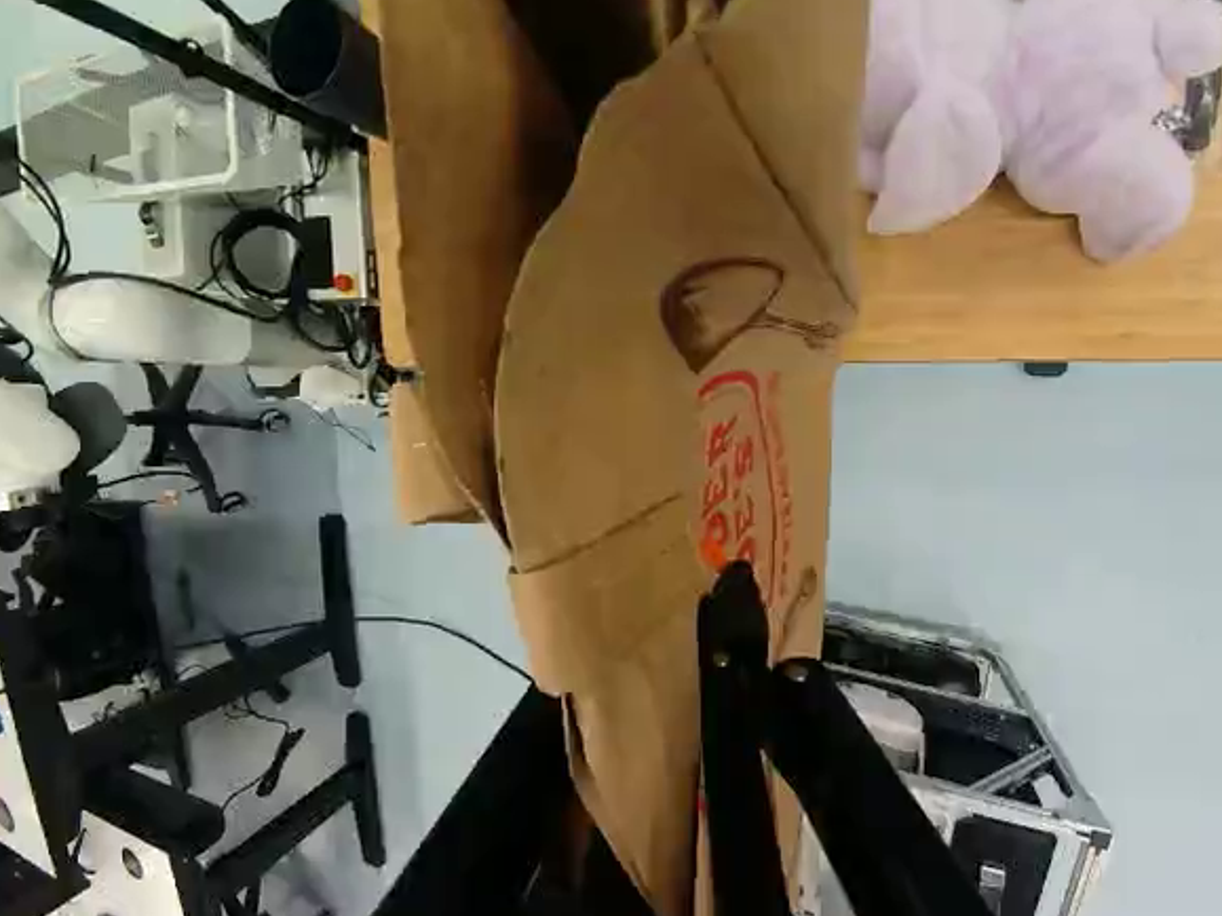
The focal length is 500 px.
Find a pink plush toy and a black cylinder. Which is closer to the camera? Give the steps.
Pink plush toy: pixel (1115, 28), depth ≈ 29.8 cm
Black cylinder: pixel (321, 53), depth ≈ 45.5 cm
Compare the depths: 29.8 < 45.5
Answer: pink plush toy
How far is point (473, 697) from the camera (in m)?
1.598
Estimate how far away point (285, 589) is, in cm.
177.8
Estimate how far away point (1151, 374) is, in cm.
98.8
